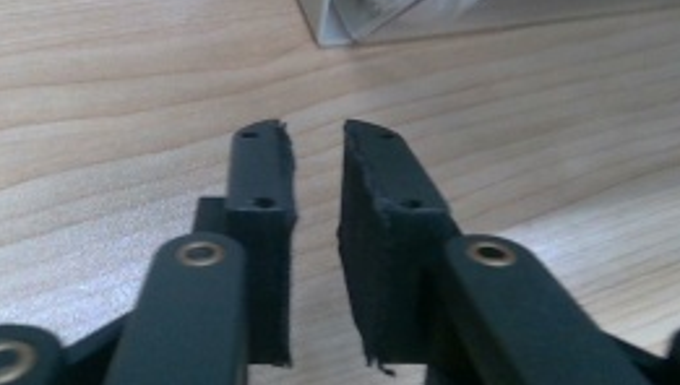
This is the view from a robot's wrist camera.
Relative to the camera, the spot at pixel (147,144) sits at a depth of 147 millimetres.
The depth of the spot at pixel (561,3) is 191 millimetres.
Measured point to point, the spot at pixel (631,76) and the spot at pixel (256,24) are 130 millimetres apart.
Relative to the camera, the spot at pixel (433,6) sits at a depth of 155 millimetres.
